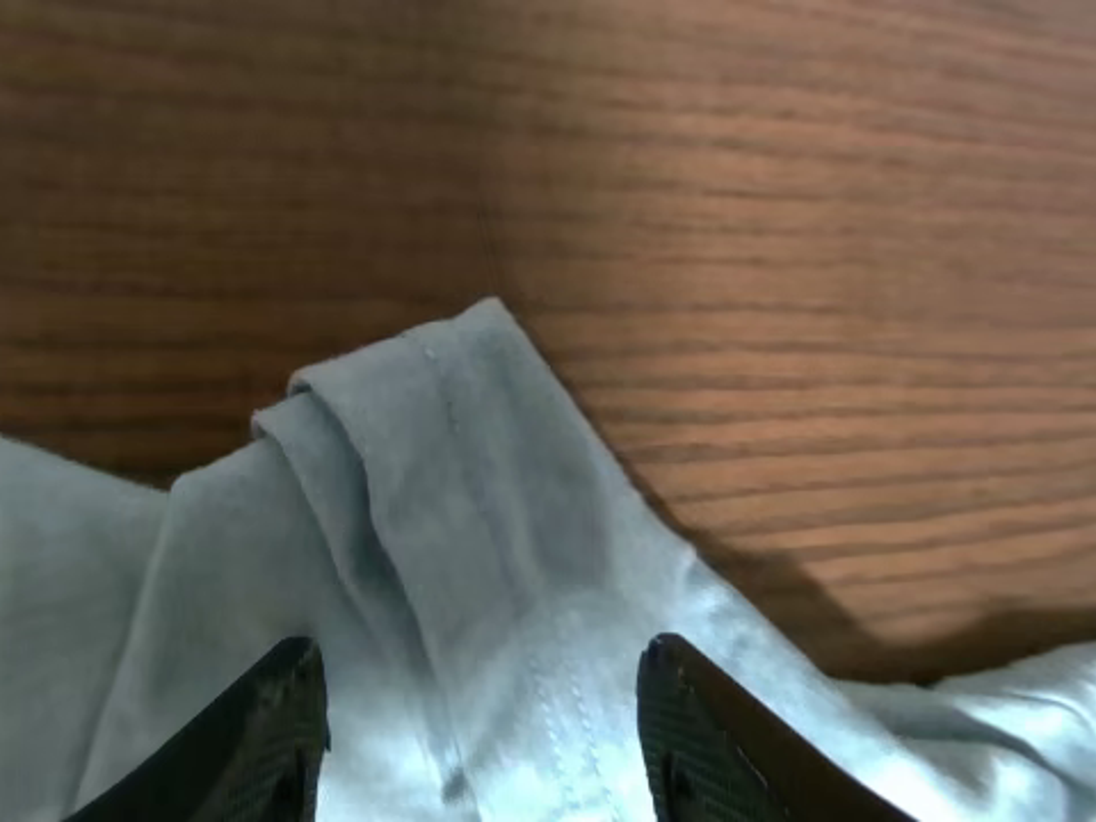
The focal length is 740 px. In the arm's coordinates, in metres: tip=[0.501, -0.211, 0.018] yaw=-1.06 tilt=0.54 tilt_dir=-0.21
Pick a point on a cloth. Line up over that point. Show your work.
Cloth: at (44, 601)
Where the gripper would land: (441, 636)
Gap right in the image ≈ -0.051 m
Gap up in the image ≈ 0.010 m
Image right, in the arm's axes = (cos(yaw), sin(yaw)) = (cos(-1.06), sin(-1.06)) = (0.489, -0.872)
Image up, in the arm's axes = (-sin(yaw), cos(yaw)) = (0.872, 0.489)
Move = gap right * image right + gap up * image up = -0.051 * (0.489, -0.872) + 0.010 * (0.872, 0.489) = (-0.016, 0.049) m
Goal = tip + move = (0.501, -0.211) + (-0.016, 0.049) = (0.485, -0.162) m
Length of the move = sqrt((-0.016)^2 + 0.049^2) = 0.052 m
Lined up before moving (within 0.02 m)? 0.052 >= 0.02, so no
